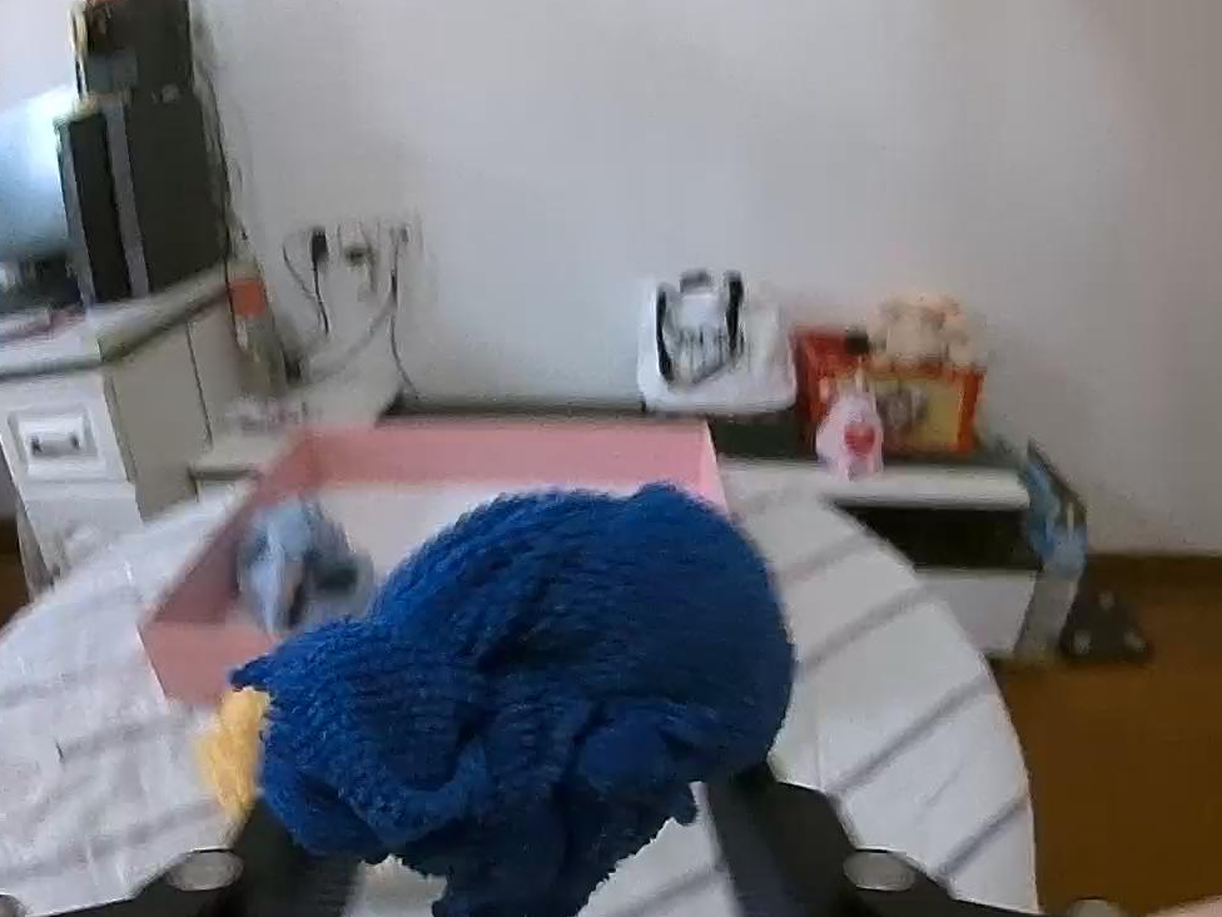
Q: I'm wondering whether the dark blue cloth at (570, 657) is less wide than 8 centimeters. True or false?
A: true
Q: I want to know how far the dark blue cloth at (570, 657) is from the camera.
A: 3.6 inches
